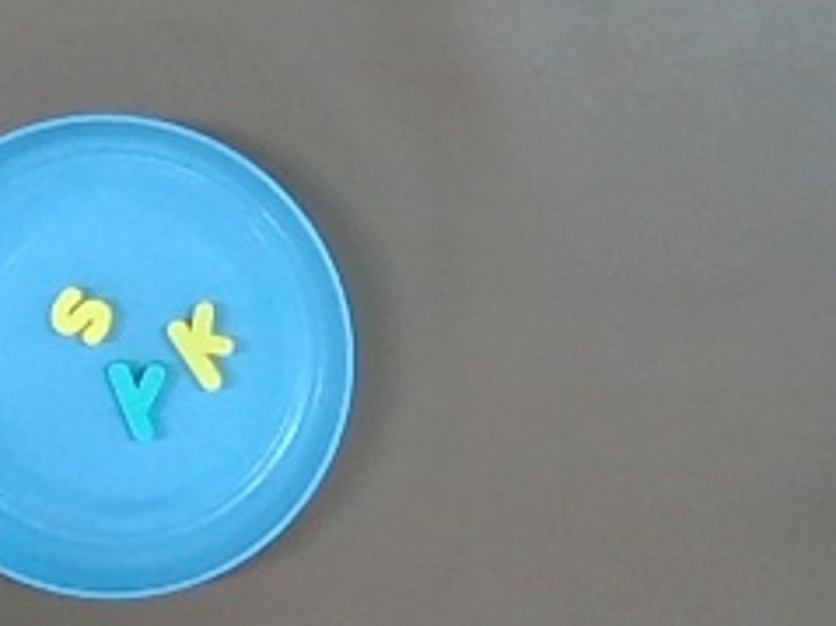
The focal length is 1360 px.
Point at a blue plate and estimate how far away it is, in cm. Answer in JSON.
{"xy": [12, 473], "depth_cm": 56.8}
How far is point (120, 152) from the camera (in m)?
0.548
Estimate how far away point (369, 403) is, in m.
0.574
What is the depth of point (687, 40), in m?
0.557
